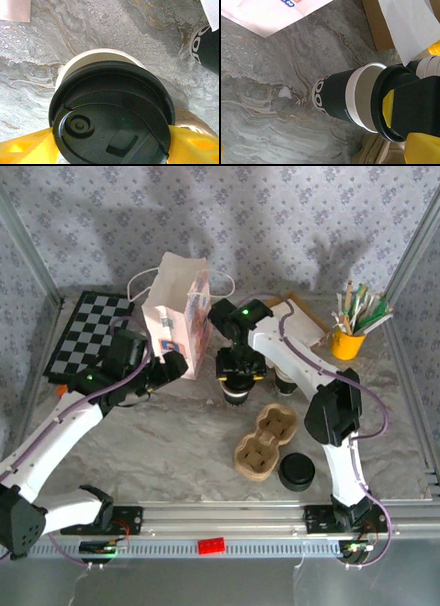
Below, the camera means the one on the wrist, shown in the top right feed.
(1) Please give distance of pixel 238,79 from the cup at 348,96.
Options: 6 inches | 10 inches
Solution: 6 inches
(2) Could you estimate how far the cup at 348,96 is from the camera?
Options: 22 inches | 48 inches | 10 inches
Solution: 10 inches
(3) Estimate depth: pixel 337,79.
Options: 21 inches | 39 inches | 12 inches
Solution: 12 inches
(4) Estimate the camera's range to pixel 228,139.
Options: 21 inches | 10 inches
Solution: 10 inches
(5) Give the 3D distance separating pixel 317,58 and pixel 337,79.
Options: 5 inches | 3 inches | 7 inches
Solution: 3 inches
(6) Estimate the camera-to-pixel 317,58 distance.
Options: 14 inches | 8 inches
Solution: 14 inches
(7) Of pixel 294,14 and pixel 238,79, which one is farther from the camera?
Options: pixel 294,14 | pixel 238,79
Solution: pixel 238,79
